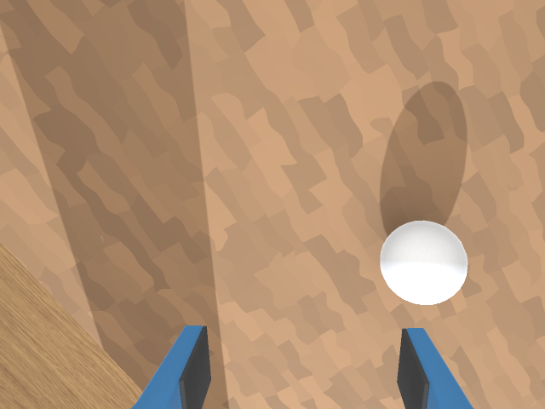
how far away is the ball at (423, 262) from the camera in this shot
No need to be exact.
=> 6 inches.
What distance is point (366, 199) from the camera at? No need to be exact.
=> 8 inches.
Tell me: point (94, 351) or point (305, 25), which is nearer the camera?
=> Point (305, 25).
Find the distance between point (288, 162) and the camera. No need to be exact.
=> 7 inches.
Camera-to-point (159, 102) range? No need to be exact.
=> 7 inches.
